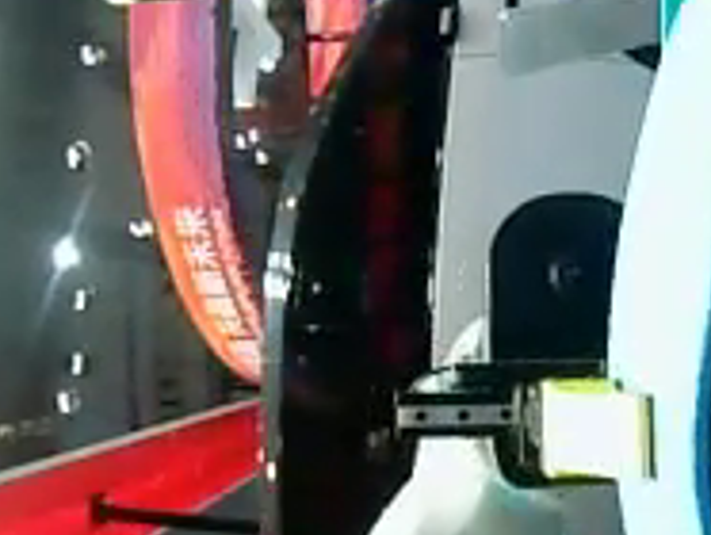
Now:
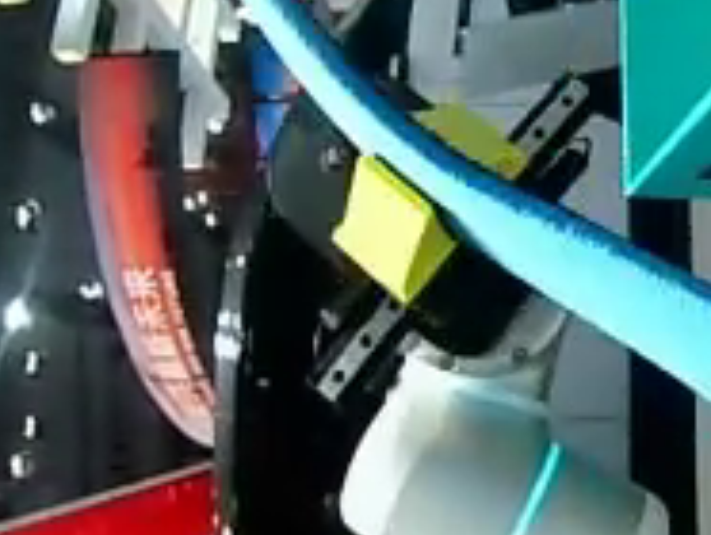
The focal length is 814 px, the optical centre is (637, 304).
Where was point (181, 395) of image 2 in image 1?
[230, 332]
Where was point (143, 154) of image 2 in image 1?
[194, 94]
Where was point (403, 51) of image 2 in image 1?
[454, 4]
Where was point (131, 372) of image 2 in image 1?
[181, 309]
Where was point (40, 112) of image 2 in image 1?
[90, 54]
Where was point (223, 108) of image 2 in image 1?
[275, 47]
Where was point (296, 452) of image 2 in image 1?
[340, 400]
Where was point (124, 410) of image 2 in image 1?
[173, 346]
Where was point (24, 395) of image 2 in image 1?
[73, 332]
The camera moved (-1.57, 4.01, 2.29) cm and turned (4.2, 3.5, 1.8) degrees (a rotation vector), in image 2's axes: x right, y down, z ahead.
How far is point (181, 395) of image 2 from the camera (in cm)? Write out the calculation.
Match in image 1: (230, 332)
Lens distortion: too large to triangulate
Depth ~ 566.0 cm
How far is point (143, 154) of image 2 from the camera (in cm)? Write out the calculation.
Match in image 1: (194, 94)
Lens distortion: too large to triangulate
Depth ~ 552.9 cm
